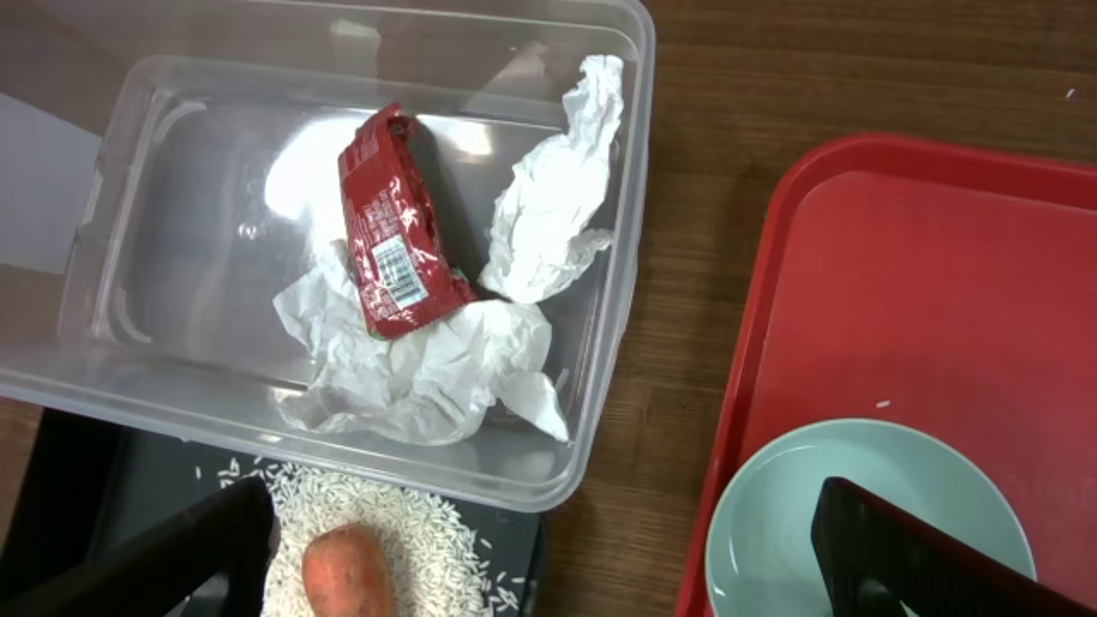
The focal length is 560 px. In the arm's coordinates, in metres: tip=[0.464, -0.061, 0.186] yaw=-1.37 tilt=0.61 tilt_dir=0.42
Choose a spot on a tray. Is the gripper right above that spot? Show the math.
Tray: pixel (919, 317)
Where the gripper would land: (584, 452)
Offset right in the image ≈ 0.151 m
Offset up in the image ≈ 0.057 m
Image right, in the arm's axes = (cos(yaw), sin(yaw)) = (cos(-1.37), sin(-1.37)) = (0.199, -0.980)
Image up, in the arm's axes = (-sin(yaw), cos(yaw)) = (0.980, 0.199)
Move = offset right × image right + offset up × image up = 0.151 × (0.199, -0.980) + 0.057 × (0.980, 0.199) = (0.086, -0.137) m
New position = tip + move = (0.464, -0.061) + (0.086, -0.137) = (0.550, -0.198) m
Length of the move = √(0.086² + (-0.137)²) = 0.162 m
Lined up (within 0.02 m)? 0.162 ≥ 0.02, so no
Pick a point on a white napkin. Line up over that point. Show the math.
White napkin: pixel (542, 254)
Where the gripper would land: (584, 452)
Offset right in the image ≈ -0.025 m
Offset up in the image ≈ 0.082 m
Image right, in the arm's axes = (cos(yaw), sin(yaw)) = (cos(-1.37), sin(-1.37)) = (0.199, -0.980)
Image up, in the arm's axes = (-sin(yaw), cos(yaw)) = (0.980, 0.199)
Move = offset right × image right + offset up × image up = -0.025 × (0.199, -0.980) + 0.082 × (0.980, 0.199) = (0.075, 0.041) m
New position = tip + move = (0.464, -0.061) + (0.075, 0.041) = (0.539, -0.020) m
Length of the move = √(0.075² + 0.041²) = 0.085 m
Lined up before moving (within 0.02 m)? 0.085 ≥ 0.02, so no
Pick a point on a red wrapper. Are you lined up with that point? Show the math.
Red wrapper: pixel (413, 290)
Where the gripper would land: (584, 452)
Offset right in the image ≈ -0.087 m
Offset up in the image ≈ 0.066 m
Image right, in the arm's axes = (cos(yaw), sin(yaw)) = (cos(-1.37), sin(-1.37)) = (0.199, -0.980)
Image up, in the arm's axes = (-sin(yaw), cos(yaw)) = (0.980, 0.199)
Move = offset right × image right + offset up × image up = -0.087 × (0.199, -0.980) + 0.066 × (0.980, 0.199) = (0.047, 0.098) m
New position = tip + move = (0.464, -0.061) + (0.047, 0.098) = (0.511, 0.037) m
Length of the move = √(0.047² + 0.098²) = 0.109 m
Lined up (within 0.02 m)? 0.109 ≥ 0.02, so no
